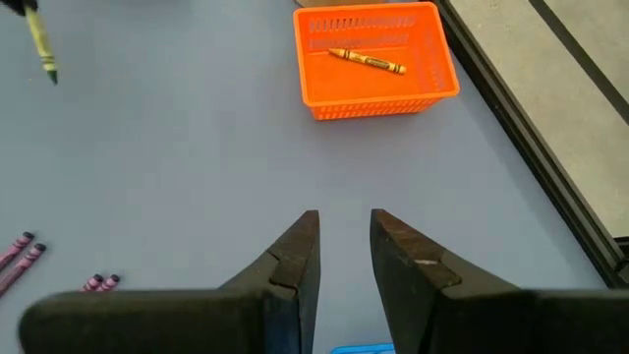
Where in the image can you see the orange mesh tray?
[374, 60]

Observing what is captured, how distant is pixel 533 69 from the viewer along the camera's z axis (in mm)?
1309

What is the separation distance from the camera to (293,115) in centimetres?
35.3

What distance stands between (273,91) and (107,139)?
184 millimetres

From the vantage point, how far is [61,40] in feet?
1.21

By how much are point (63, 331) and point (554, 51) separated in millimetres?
1761

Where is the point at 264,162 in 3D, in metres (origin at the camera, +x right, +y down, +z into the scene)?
(-0.052, -0.014, 0.336)

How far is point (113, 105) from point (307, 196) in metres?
0.23

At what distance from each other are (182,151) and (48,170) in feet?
0.44

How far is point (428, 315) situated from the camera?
6.5cm

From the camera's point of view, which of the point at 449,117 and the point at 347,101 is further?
the point at 449,117

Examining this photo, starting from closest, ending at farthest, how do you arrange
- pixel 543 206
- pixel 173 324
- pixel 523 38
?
pixel 173 324 < pixel 543 206 < pixel 523 38

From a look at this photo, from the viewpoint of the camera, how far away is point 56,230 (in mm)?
306

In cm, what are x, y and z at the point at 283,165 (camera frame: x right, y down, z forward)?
(-3.2, -1.1, 33.6)

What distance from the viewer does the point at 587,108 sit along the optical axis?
126.3cm

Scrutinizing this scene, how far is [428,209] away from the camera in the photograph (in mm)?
329

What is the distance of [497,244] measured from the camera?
32.2 cm

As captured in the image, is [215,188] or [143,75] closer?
[215,188]
